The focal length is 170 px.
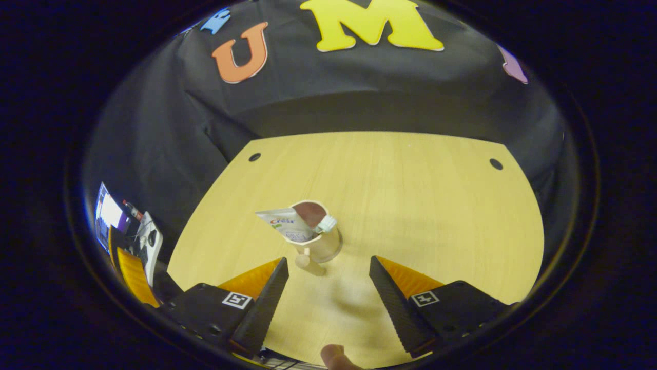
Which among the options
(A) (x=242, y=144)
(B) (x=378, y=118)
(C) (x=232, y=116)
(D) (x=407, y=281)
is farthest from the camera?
(A) (x=242, y=144)

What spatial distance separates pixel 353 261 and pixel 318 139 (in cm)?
46.4

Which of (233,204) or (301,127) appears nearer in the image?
(233,204)

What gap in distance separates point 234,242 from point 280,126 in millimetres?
476

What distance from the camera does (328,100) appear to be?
0.430 m

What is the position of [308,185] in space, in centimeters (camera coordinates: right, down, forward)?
(-5.2, -1.4, 41.0)

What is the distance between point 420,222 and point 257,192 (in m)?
0.413

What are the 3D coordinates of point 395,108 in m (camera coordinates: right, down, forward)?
(0.195, -0.271, 0.399)

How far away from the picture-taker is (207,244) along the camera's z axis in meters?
0.340

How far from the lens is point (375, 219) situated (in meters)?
0.306

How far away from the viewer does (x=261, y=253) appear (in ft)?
0.989

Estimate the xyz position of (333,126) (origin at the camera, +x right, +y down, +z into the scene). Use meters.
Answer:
(0.013, -0.246, 0.525)

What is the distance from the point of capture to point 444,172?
34.5 cm

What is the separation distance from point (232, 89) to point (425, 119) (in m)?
0.703

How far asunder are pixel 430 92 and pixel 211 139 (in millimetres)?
875

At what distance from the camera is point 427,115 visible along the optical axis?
0.383m

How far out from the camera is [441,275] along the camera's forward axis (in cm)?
19.7

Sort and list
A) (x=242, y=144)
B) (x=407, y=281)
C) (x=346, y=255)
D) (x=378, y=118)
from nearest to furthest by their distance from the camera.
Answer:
(x=407, y=281)
(x=346, y=255)
(x=378, y=118)
(x=242, y=144)

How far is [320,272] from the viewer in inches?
9.22

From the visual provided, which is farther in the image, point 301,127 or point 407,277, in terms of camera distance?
point 301,127

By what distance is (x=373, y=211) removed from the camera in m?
0.321

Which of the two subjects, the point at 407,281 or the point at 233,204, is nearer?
the point at 407,281

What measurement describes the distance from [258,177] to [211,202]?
21.0cm
